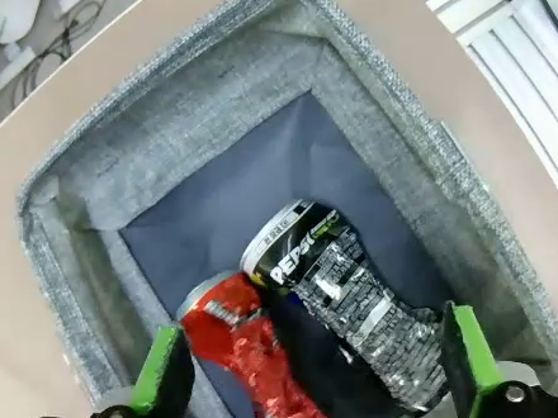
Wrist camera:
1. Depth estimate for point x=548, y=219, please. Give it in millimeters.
Approx. 255mm
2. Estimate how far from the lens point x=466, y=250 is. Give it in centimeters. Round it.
Approx. 25cm
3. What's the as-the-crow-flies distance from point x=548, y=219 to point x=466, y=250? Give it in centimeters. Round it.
Approx. 6cm
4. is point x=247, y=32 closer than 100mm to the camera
Nope
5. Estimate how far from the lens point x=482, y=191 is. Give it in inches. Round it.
Approx. 8in
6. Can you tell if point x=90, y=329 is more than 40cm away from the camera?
Nope
